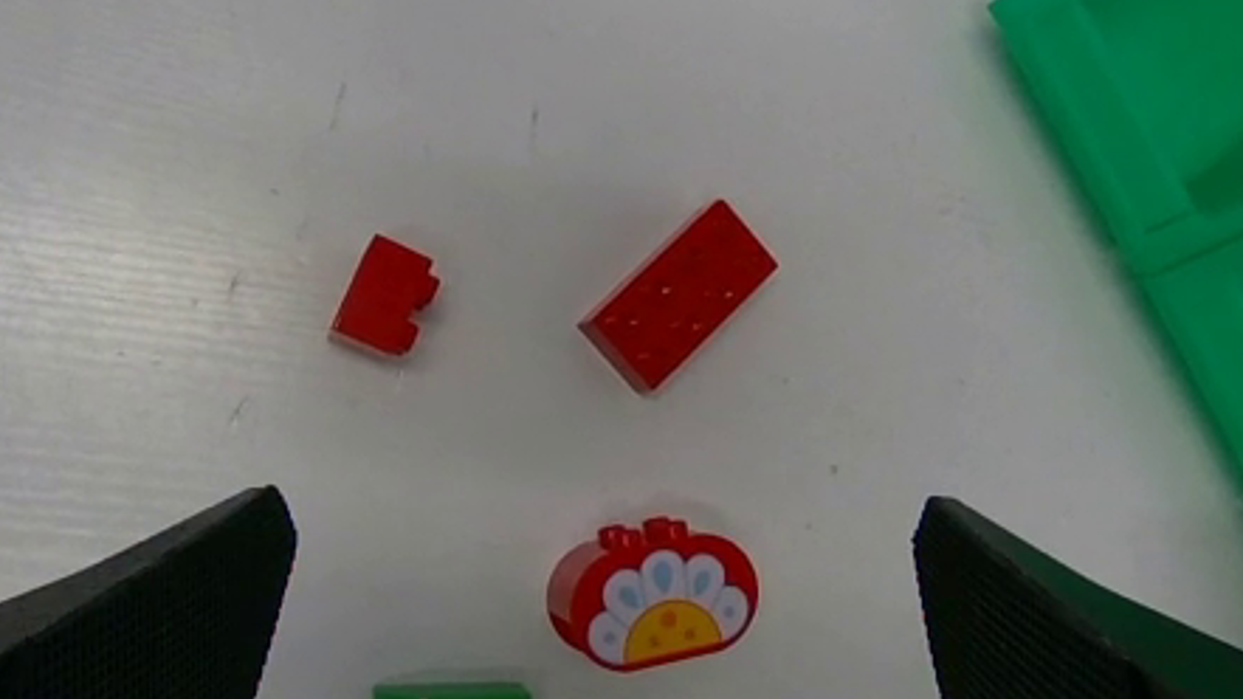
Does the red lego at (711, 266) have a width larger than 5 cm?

No.

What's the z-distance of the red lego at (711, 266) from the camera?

369 mm.

